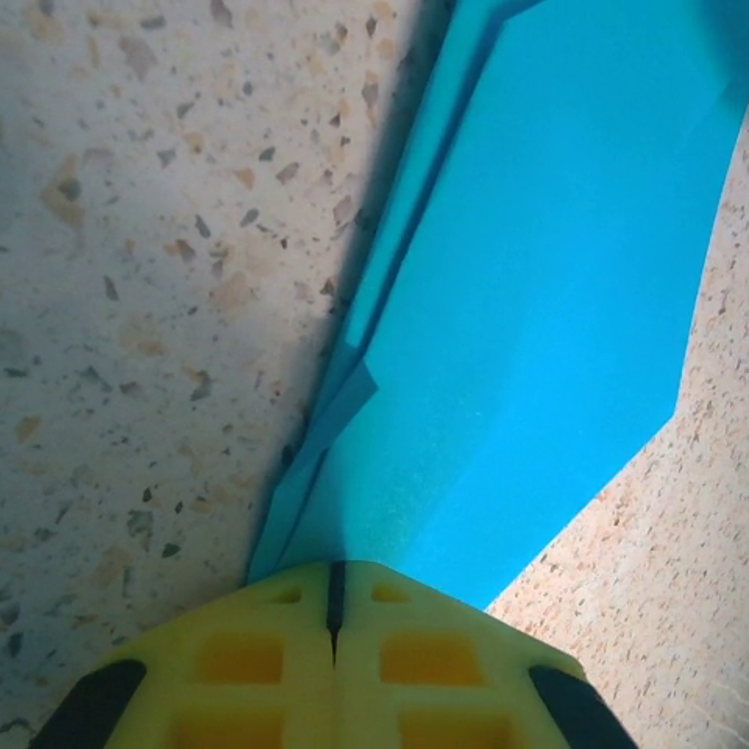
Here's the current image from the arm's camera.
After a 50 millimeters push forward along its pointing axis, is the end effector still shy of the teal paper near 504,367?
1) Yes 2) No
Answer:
2
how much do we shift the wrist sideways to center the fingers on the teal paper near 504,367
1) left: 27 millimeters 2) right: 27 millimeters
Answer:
2
